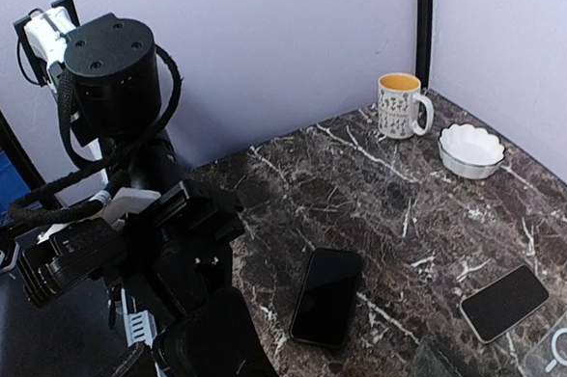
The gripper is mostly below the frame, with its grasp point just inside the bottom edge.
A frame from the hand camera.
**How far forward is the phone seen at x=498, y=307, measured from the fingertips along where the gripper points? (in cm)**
Approximately 20.7 cm.

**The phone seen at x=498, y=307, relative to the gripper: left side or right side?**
Right.

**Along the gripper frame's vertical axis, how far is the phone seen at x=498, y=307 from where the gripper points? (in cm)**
Down 20.8 cm.

